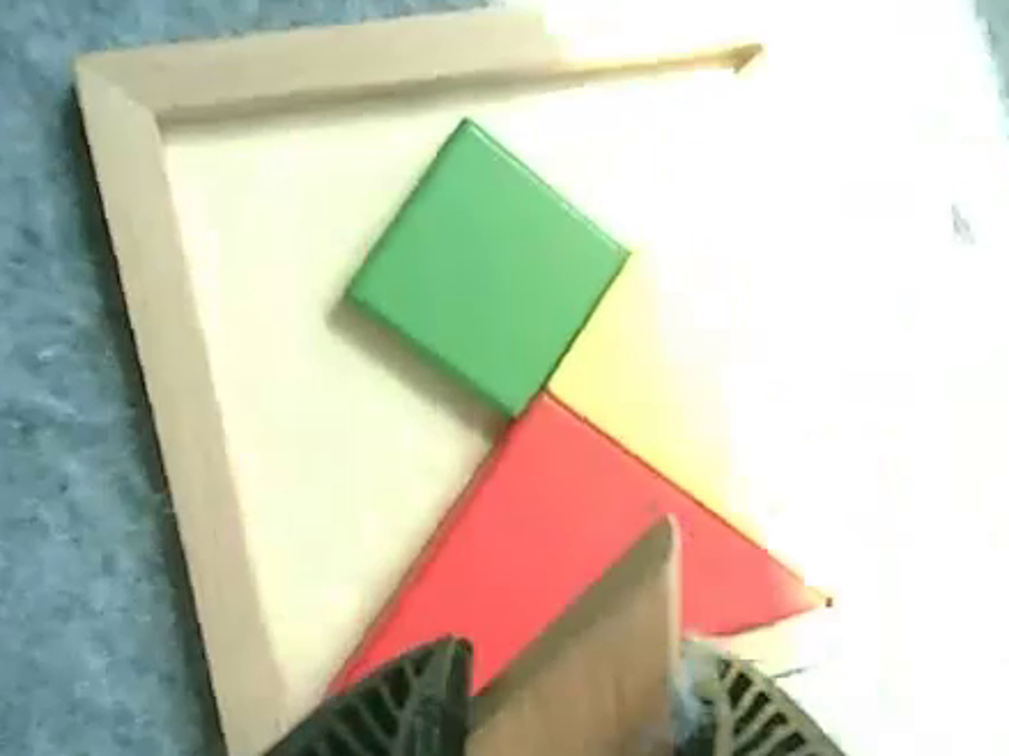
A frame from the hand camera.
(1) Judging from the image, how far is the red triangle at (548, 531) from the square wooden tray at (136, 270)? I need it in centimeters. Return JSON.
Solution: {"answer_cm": 7.8}
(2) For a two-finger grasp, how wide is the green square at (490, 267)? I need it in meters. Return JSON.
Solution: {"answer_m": 0.036}
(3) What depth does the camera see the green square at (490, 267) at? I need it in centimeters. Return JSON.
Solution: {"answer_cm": 17.2}
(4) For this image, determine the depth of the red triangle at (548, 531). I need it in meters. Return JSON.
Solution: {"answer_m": 0.179}
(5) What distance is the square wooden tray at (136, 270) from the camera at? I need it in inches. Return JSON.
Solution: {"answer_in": 6.4}
